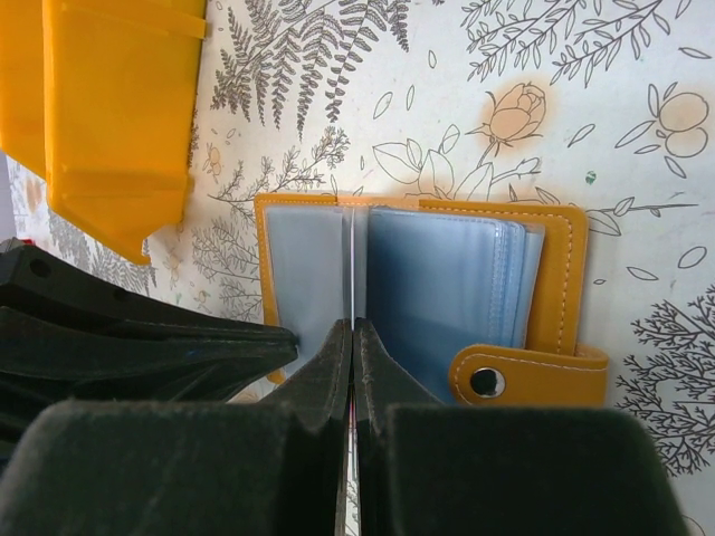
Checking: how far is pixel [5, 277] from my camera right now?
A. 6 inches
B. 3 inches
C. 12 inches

A

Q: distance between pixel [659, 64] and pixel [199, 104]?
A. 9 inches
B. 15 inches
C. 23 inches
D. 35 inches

A

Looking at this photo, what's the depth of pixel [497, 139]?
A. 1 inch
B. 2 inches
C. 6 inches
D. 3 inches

C

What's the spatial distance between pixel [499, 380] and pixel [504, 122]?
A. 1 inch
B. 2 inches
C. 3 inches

C

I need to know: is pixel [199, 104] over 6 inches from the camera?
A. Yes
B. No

A

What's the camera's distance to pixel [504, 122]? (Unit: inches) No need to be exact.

6 inches

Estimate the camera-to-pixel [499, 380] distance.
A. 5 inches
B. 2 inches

A

